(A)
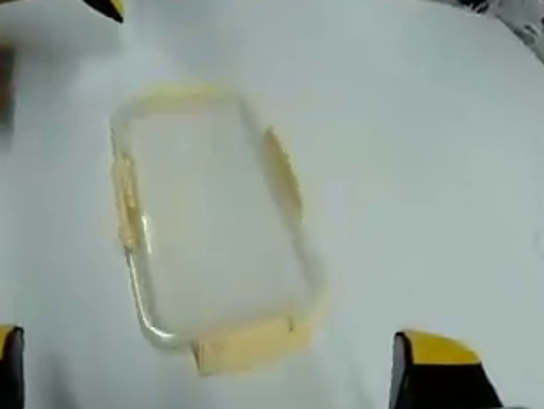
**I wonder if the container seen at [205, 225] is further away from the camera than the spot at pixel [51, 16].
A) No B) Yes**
A

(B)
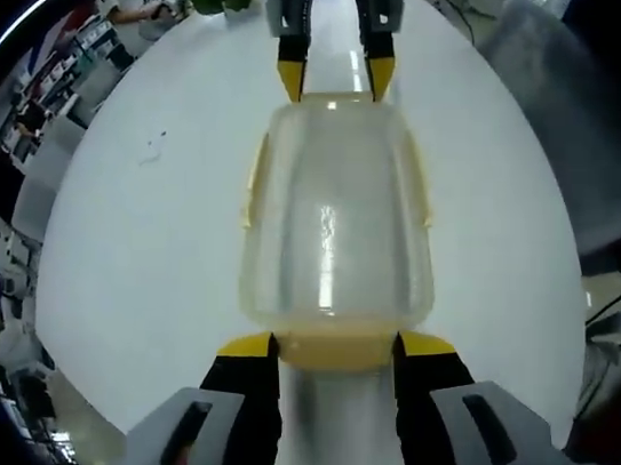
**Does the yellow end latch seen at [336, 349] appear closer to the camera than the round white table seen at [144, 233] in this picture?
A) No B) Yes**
B

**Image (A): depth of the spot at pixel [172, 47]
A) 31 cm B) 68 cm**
A

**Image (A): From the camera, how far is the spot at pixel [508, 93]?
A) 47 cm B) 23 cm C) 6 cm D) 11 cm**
A

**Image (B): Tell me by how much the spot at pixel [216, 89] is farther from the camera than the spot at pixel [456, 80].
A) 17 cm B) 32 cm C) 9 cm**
C

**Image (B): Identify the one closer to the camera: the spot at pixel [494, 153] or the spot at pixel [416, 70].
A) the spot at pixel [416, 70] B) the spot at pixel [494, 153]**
B

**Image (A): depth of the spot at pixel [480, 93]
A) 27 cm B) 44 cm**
B

